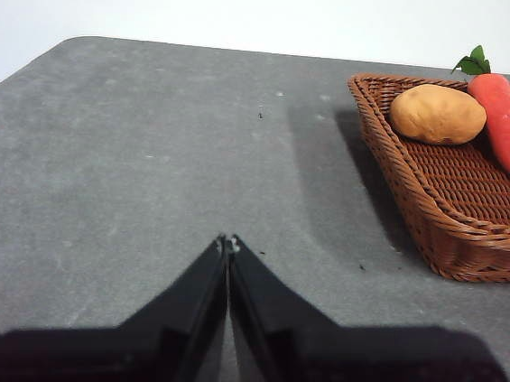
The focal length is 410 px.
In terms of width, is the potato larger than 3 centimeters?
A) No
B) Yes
B) Yes
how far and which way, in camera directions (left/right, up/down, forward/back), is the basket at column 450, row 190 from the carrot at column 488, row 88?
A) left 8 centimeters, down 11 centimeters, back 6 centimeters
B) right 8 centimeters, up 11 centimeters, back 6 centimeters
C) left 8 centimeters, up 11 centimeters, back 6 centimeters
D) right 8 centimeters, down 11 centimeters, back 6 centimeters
A) left 8 centimeters, down 11 centimeters, back 6 centimeters
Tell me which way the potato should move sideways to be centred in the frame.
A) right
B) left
B) left
